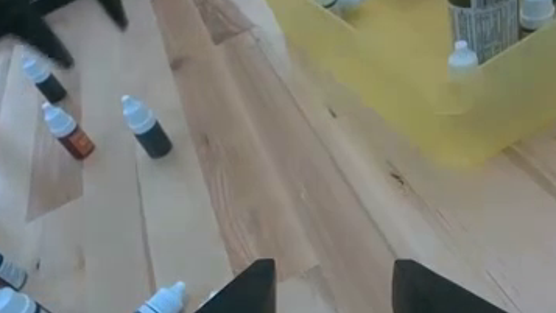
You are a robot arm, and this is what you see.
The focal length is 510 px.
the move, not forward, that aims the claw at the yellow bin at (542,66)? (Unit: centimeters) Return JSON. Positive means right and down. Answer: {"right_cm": 10.7, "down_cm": -2.8}
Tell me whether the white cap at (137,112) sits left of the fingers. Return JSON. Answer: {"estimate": true}
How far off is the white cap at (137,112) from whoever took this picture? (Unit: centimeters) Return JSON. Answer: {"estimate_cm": 33.7}
